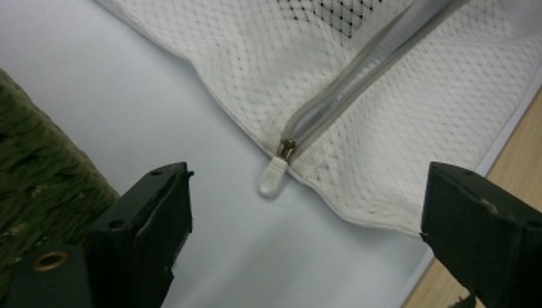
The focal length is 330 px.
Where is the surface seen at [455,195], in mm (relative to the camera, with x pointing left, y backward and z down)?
(-47, -83, 11)

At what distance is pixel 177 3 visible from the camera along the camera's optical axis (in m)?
0.223

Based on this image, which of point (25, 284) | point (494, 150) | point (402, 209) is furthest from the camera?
point (494, 150)

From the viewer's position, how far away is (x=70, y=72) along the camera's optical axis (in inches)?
7.82

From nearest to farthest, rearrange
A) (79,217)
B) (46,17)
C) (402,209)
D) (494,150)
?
(79,217) < (402,209) < (494,150) < (46,17)

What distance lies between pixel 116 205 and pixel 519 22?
284mm

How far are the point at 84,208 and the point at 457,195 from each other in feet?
0.390

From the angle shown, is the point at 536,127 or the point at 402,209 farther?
the point at 536,127

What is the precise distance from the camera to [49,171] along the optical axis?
97mm

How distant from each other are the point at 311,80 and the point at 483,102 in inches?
4.20

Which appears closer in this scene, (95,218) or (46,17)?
(95,218)

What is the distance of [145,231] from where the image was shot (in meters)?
0.073

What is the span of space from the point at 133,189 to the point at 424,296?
14.8cm

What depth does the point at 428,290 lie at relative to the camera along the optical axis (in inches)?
6.36

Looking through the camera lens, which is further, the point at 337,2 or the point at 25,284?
the point at 337,2

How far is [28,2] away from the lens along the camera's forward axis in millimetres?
227

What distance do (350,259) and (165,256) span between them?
0.316 feet

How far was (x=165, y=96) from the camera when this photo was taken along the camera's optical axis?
7.60 inches

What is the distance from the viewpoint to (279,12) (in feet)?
0.677

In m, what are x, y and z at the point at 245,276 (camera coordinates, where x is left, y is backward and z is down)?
(0.011, -0.145, 0.054)

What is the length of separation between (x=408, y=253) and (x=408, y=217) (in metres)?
0.019

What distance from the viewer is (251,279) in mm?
145

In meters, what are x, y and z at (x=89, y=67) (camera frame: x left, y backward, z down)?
(0.109, -0.201, -0.052)
